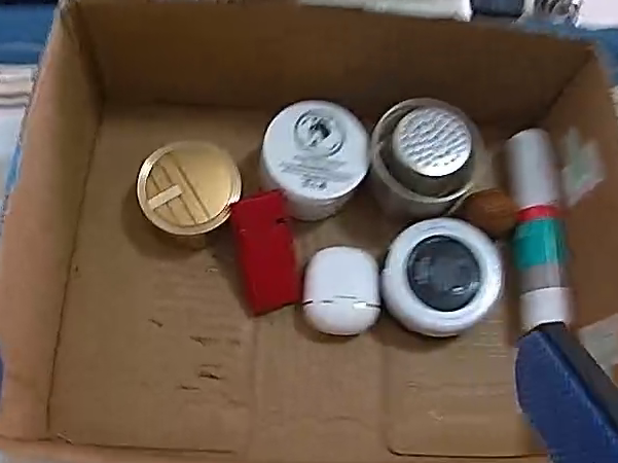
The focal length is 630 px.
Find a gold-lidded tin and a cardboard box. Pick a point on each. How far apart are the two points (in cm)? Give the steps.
Gold-lidded tin: at (190, 178), depth ≈ 39.4 cm
Cardboard box: at (139, 364), depth ≈ 36.4 cm
Difference across the image ≈ 11.7 cm
Depth difference = 39.4 − 36.4 = 3.0 cm
Distance = √(difference across the image² + depth difference²) = √(11.7² + 3.0²) = 12.1 cm
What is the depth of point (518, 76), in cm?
40.3
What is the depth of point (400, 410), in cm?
35.7
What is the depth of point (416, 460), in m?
0.343
